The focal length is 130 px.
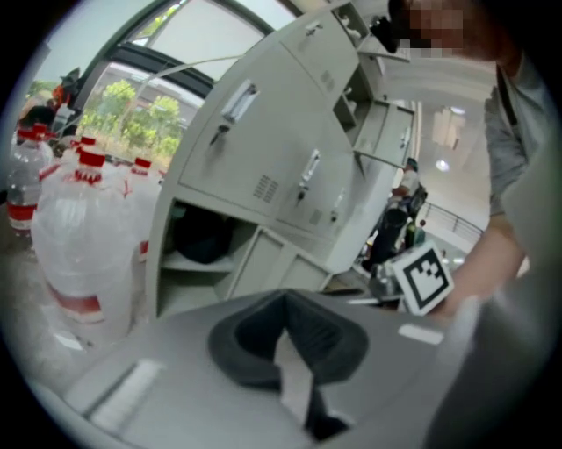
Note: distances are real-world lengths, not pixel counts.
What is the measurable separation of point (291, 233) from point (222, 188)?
0.310 meters

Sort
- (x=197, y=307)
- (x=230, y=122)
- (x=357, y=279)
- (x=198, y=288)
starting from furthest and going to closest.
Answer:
(x=357, y=279), (x=198, y=288), (x=197, y=307), (x=230, y=122)

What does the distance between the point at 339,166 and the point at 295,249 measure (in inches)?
16.71

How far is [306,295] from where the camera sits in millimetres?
96

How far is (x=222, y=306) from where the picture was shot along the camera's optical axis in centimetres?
6.9

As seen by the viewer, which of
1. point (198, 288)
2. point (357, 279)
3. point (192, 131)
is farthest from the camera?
point (357, 279)

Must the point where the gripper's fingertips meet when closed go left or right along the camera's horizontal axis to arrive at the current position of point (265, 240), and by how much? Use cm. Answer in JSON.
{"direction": "left", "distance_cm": 5.9}

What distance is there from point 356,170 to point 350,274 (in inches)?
38.14

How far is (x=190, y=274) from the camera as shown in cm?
55.2

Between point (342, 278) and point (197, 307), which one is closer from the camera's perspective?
point (197, 307)

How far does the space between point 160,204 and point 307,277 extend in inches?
15.80

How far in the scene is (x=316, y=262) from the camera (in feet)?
1.081

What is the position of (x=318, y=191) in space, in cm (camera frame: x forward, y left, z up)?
(50.4, -14.3, 13.4)

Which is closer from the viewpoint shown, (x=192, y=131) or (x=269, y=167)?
(x=192, y=131)

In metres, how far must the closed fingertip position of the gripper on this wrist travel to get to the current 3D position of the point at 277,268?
0.273

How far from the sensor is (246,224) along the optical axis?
1.542ft

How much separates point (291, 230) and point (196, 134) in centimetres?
41.2

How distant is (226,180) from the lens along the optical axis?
0.931 ft

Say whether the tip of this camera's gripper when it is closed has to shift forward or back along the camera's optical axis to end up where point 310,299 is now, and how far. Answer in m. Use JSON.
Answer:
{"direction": "back", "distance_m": 0.022}

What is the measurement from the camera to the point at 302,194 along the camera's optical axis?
41.4cm

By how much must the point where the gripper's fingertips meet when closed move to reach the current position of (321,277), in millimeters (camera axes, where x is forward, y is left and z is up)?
(227, -100, -89)

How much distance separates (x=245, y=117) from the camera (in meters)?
0.243

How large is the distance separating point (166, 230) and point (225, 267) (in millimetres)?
261

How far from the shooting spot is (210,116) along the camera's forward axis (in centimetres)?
20.2

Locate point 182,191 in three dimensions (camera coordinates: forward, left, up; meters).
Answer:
(0.235, 0.209, 0.071)

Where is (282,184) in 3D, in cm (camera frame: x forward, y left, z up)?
(38.7, -0.1, 12.3)
